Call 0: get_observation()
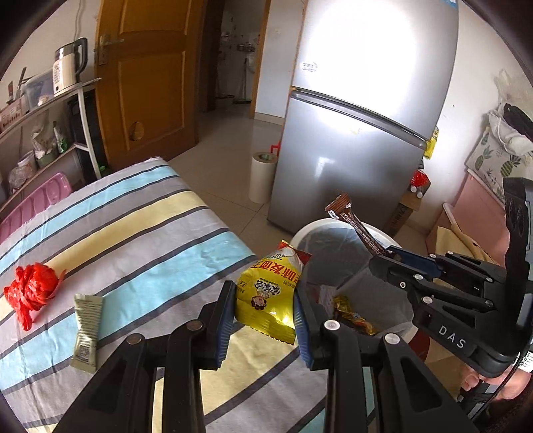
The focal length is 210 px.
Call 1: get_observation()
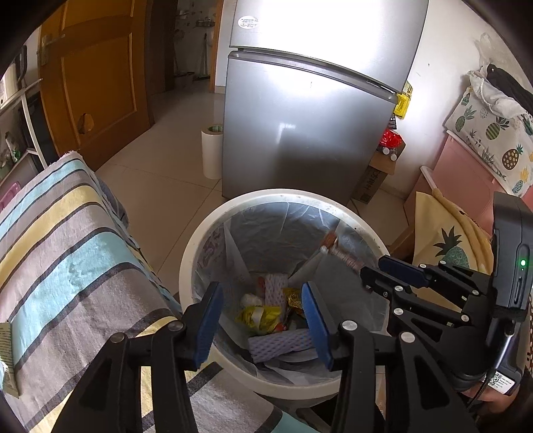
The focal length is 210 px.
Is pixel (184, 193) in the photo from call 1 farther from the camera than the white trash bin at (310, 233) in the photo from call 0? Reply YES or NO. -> YES
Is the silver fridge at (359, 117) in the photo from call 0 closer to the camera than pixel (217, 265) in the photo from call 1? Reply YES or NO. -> NO
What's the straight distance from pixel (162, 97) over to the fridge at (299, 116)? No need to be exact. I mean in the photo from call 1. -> 2.24 m
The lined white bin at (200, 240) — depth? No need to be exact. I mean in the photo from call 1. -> 0.20 m
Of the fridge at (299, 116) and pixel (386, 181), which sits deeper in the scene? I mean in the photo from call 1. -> Pixel (386, 181)
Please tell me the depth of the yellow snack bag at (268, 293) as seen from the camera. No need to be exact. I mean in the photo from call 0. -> 0.10 m
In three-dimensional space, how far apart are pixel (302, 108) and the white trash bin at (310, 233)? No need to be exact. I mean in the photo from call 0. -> 0.47 m
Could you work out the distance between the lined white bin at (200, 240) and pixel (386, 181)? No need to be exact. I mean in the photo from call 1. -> 1.25 m
